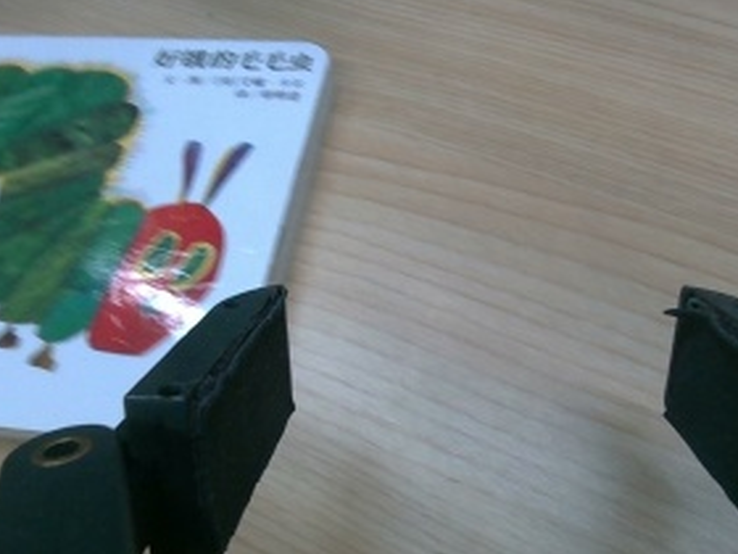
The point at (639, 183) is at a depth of 14.9 cm.
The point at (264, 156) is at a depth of 16.0 cm.
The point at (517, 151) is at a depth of 16.2 cm.
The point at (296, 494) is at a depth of 12.5 cm.
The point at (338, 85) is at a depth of 18.8 cm.
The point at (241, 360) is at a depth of 7.8 cm.
